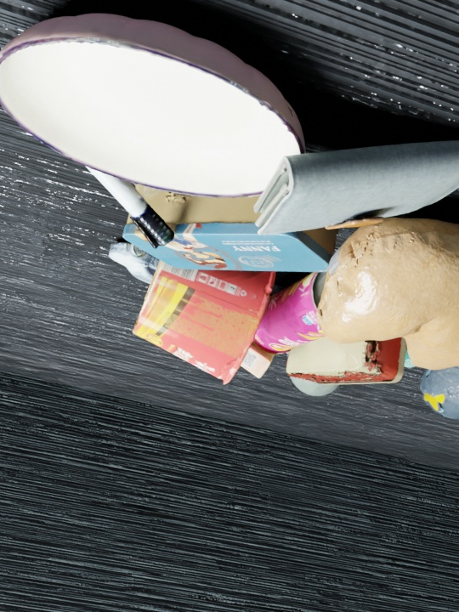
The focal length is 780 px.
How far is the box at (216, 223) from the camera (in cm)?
63.8
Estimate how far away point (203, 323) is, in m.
0.740
